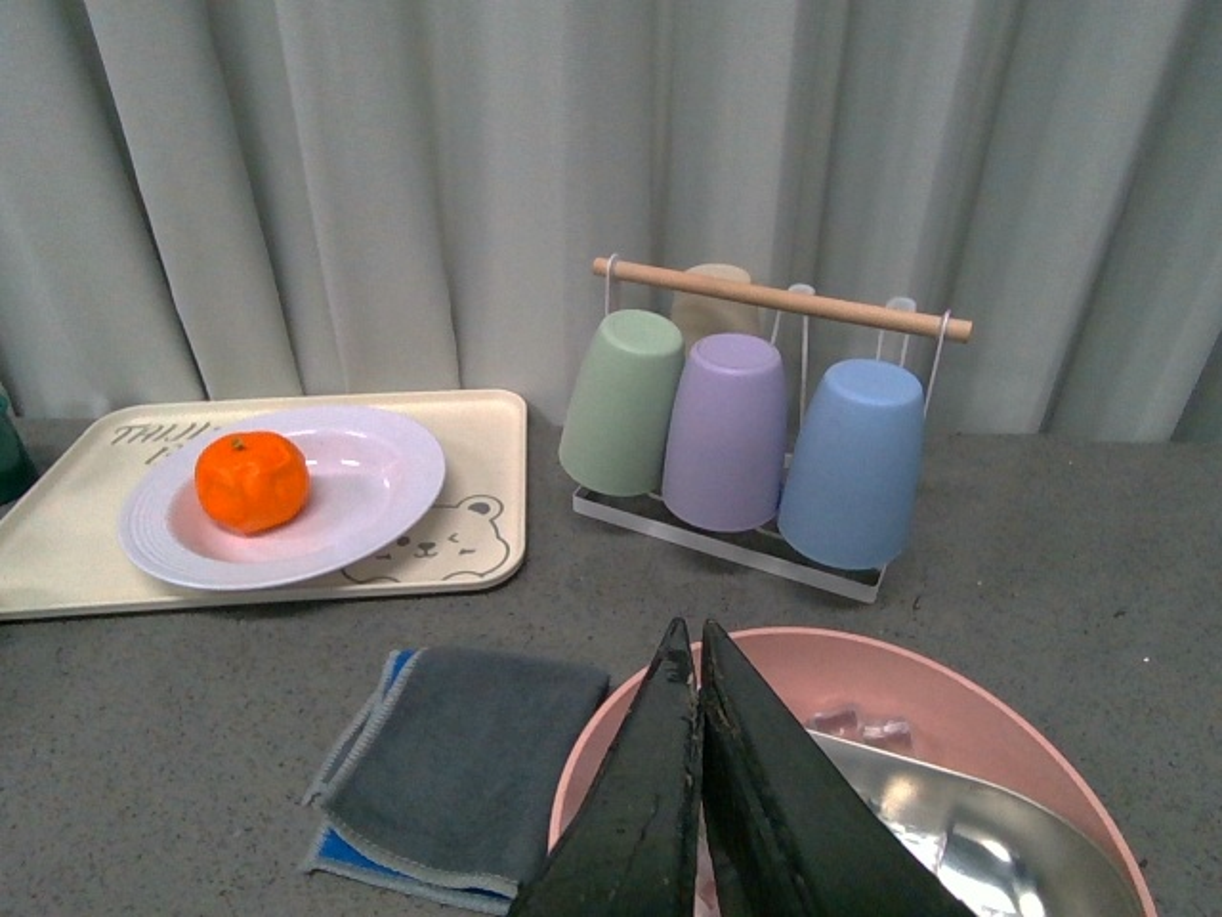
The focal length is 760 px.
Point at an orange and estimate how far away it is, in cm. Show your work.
Pixel: (252, 476)
Edge pixels: (252, 432), (252, 533)
Size in the image = 533 − 432 = 101 px
Real size ≈ 7.3 cm
Depth = focal length × real size / size in the image = 760 × 7.3 / 101 = 54.9 cm
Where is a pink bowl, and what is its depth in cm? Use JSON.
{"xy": [821, 669], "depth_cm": 34.5}
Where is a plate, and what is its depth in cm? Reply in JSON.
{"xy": [375, 463], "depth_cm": 62.2}
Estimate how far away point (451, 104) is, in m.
0.583
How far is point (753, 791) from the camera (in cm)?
7.1
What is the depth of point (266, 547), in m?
0.545
